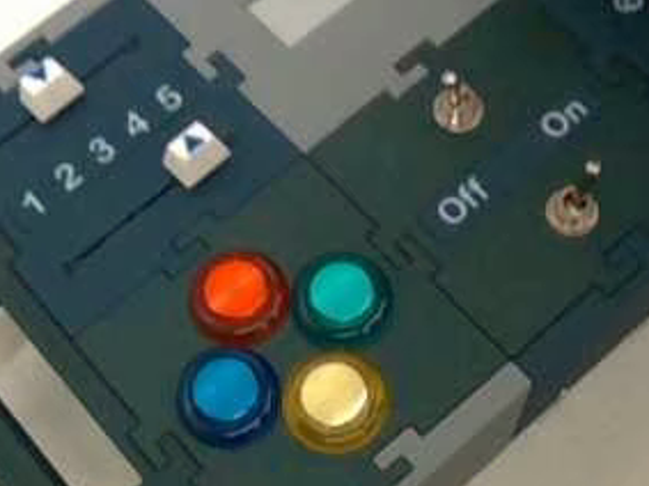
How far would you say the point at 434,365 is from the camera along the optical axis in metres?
0.311

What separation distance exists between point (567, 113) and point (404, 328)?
0.095 m

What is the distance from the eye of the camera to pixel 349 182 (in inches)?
13.41

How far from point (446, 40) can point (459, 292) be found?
3.79 inches

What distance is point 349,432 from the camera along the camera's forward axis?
299mm

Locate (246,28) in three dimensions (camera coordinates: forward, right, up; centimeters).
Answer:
(37.2, -2.8, 7.6)

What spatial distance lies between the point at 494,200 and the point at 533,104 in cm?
3.9

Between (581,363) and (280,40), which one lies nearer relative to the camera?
(581,363)

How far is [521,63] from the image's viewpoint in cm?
35.5

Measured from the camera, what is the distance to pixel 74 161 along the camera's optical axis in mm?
353

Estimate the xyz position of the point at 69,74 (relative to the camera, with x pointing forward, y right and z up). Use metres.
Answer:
(0.369, -0.092, 0.060)

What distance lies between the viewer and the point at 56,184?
13.78 inches

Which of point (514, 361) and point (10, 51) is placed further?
point (10, 51)

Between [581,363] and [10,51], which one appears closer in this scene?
[581,363]

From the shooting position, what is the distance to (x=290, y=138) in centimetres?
35.0

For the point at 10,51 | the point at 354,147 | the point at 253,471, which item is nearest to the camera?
the point at 253,471

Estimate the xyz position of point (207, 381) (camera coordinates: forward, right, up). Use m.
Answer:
(0.306, -0.036, -0.043)

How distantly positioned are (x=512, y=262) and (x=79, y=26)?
0.182 m

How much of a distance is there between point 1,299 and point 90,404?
0.051 metres

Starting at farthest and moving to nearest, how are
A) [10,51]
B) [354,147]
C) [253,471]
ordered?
[10,51] → [354,147] → [253,471]

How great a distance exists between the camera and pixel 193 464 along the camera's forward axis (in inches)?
11.90

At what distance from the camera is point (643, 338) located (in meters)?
0.398

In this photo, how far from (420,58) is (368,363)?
11.5 cm
